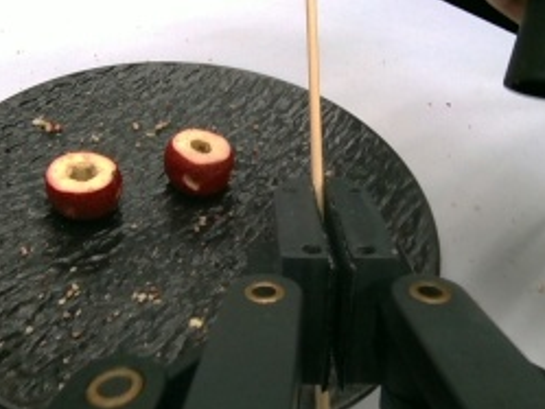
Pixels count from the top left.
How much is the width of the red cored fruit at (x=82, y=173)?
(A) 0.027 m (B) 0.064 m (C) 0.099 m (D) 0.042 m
A
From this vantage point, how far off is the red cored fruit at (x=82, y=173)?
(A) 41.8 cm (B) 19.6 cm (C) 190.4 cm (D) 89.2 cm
B
